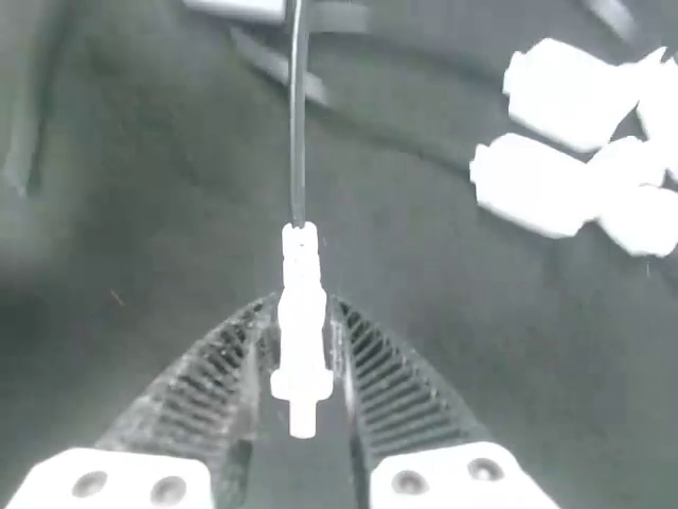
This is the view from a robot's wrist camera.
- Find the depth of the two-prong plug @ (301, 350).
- 12.4 centimetres from the camera.
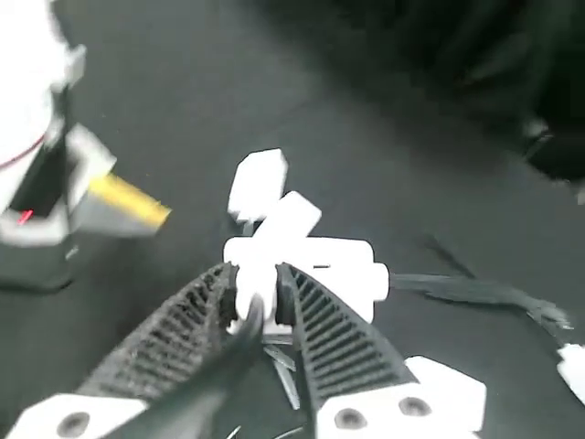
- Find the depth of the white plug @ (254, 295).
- 12.2 centimetres from the camera.
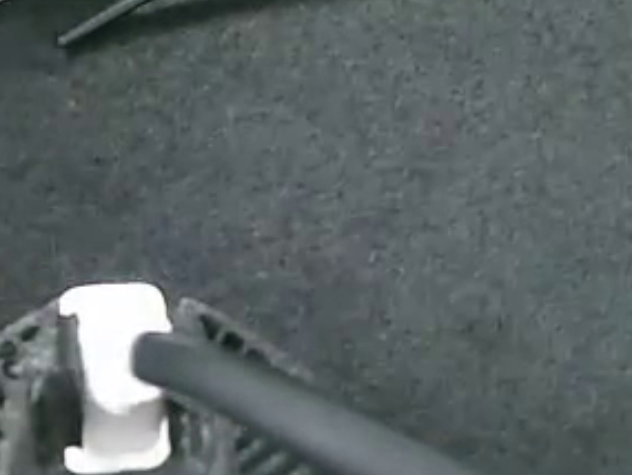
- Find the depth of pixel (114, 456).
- 12.7 centimetres from the camera.
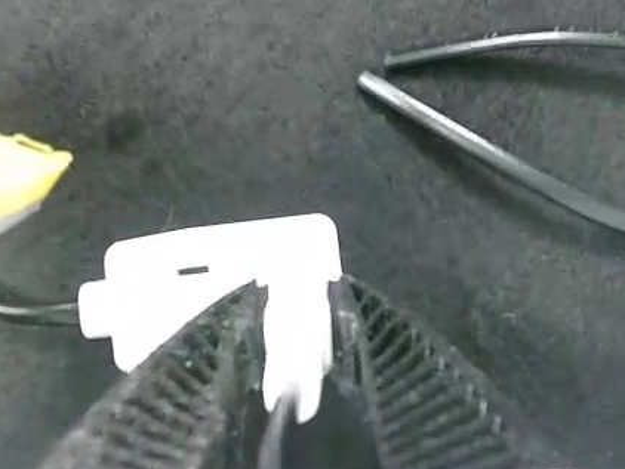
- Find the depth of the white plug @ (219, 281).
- 13.5 centimetres from the camera.
